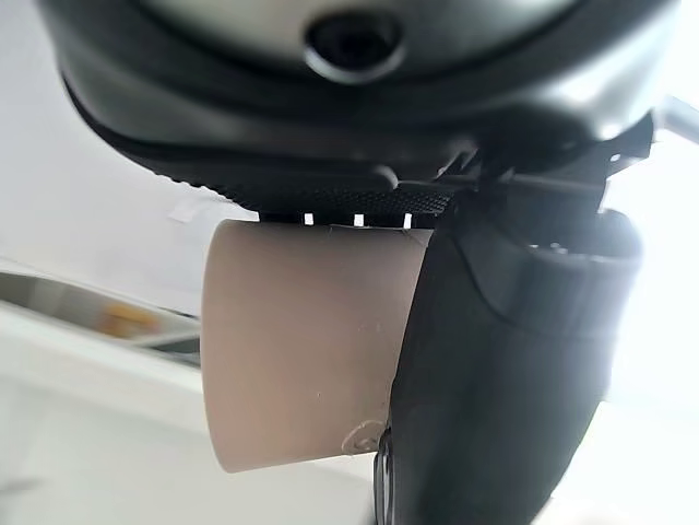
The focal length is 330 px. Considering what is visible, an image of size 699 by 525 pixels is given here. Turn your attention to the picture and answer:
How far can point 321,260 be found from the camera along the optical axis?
10.0 centimetres

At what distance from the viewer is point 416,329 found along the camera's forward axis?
0.250 ft

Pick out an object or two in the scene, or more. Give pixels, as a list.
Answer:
- cup (305,350)

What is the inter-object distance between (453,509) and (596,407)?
3.6 cm

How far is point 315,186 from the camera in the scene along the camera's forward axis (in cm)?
7.0

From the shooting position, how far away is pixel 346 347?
0.097 metres

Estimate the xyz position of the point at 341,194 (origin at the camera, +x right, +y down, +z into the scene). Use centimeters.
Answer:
(-0.6, -2.1, 8.4)

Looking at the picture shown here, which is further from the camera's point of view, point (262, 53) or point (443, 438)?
point (443, 438)

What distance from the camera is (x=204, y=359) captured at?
0.298ft

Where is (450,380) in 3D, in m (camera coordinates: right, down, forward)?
(0.017, 0.021, 0.068)

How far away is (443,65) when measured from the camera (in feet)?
0.151

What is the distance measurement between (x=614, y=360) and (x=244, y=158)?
7.8 centimetres

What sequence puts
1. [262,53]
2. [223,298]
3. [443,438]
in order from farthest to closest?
1. [223,298]
2. [443,438]
3. [262,53]

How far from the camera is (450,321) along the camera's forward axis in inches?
2.58

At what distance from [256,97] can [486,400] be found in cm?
6.6

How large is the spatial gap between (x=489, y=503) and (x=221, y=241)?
91mm

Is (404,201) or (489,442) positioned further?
(404,201)

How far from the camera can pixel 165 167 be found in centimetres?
6.3
